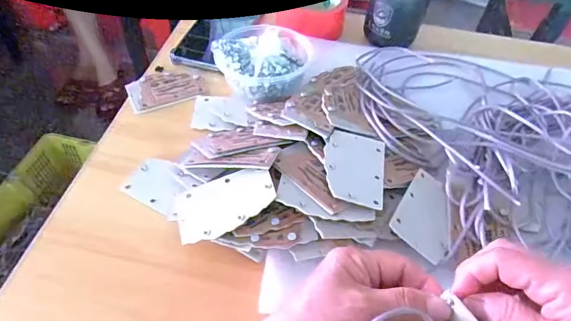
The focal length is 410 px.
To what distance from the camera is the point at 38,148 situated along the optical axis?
1011mm

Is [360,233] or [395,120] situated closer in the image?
[360,233]

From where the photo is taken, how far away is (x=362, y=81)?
47.0cm

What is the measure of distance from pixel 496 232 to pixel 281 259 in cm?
19.3

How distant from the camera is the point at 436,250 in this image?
34.2cm

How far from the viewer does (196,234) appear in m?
0.326

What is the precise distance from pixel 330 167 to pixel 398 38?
270mm

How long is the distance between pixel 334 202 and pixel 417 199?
86 mm

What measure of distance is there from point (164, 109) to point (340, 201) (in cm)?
24.2

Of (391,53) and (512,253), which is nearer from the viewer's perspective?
(512,253)

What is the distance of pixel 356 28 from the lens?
61.0cm

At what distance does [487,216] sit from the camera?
0.366 meters

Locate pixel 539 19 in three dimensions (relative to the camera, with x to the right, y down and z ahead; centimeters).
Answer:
(48.1, -26.8, 77.0)

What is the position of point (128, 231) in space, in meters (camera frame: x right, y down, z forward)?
(-0.156, 0.071, 0.404)

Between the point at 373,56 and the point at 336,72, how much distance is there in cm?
6.5

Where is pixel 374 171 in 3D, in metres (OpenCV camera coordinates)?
(0.080, 0.010, 0.366)

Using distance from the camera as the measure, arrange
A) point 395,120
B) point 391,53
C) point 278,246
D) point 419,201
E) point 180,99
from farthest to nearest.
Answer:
point 391,53
point 180,99
point 395,120
point 419,201
point 278,246

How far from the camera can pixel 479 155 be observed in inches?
16.07

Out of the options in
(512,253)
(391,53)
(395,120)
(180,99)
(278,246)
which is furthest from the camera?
(391,53)

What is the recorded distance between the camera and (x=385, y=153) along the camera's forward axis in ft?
1.298

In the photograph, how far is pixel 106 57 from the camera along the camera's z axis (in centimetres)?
134.9

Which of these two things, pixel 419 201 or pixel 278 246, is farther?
pixel 419 201

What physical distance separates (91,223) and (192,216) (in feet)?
0.375
